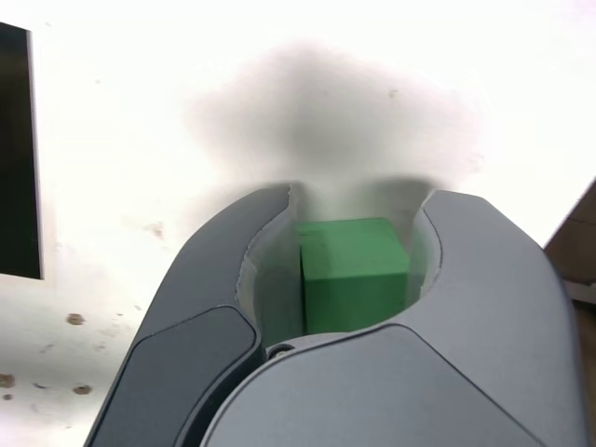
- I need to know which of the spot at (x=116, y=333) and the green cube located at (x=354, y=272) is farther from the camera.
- The spot at (x=116, y=333).
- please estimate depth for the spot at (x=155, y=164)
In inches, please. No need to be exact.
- About 6 in.
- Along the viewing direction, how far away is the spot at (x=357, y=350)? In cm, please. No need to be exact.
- About 6 cm.
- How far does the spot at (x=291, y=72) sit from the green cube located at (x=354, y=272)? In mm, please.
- About 74 mm.
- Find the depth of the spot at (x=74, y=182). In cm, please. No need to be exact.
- About 14 cm.
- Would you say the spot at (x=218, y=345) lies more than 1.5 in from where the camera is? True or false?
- True.
